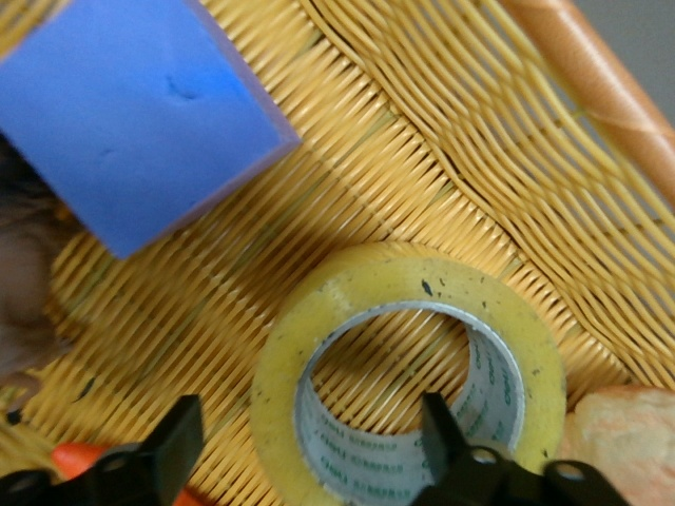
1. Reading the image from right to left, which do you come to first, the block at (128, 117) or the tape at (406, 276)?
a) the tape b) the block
a) the tape
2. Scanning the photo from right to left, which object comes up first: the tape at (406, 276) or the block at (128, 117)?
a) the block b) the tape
b) the tape
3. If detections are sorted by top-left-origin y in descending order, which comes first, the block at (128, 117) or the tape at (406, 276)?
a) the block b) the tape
b) the tape
